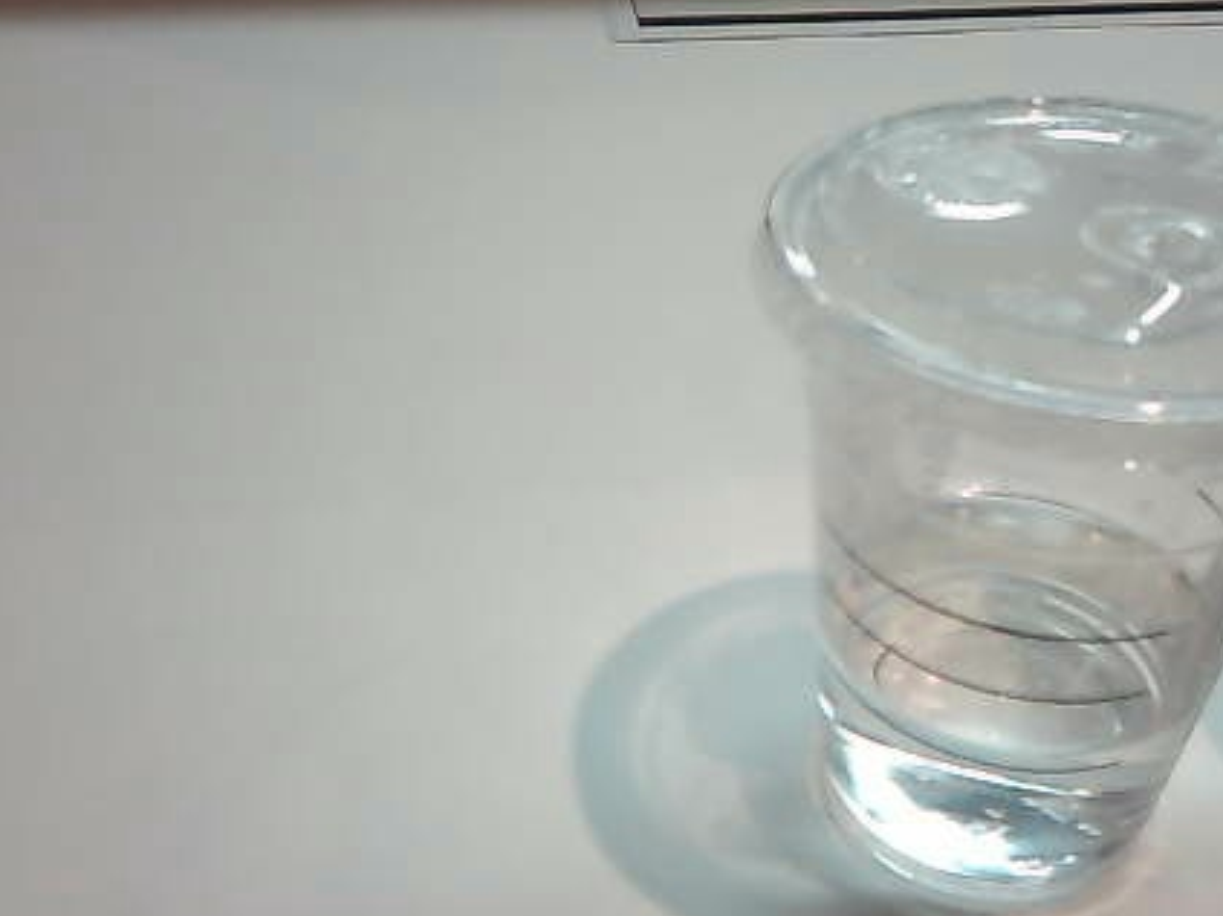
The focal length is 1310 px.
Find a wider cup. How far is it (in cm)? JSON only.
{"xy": [1079, 504], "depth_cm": 17.7}
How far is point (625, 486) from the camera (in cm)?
34.6
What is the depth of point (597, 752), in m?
0.275
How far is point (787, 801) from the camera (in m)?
0.266
